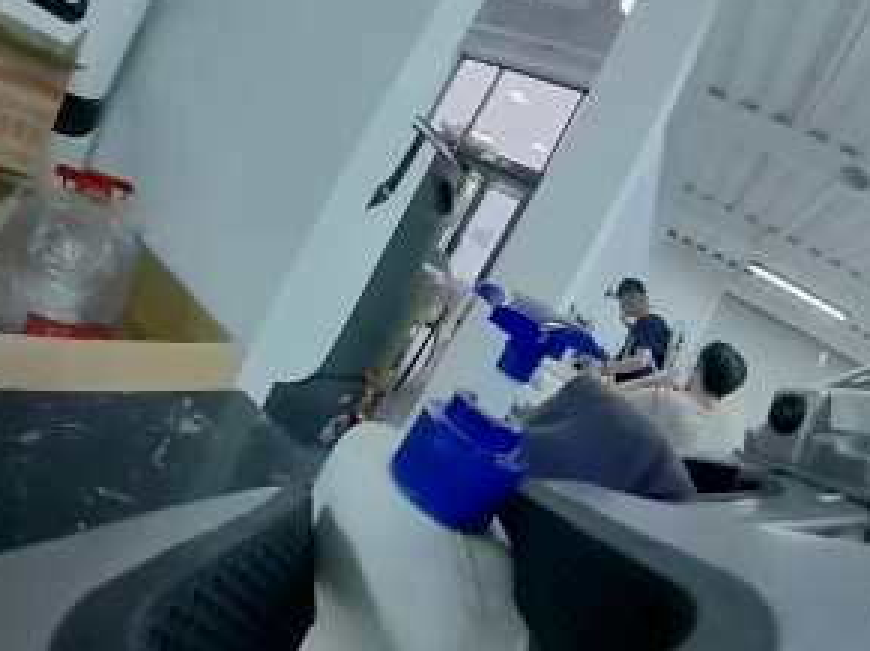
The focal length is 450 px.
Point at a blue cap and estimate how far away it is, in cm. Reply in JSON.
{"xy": [455, 458], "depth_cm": 9.4}
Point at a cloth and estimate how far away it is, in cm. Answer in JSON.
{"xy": [611, 434], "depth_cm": 12.9}
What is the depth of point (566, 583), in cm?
7.4
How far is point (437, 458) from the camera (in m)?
0.094
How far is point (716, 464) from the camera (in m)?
0.167
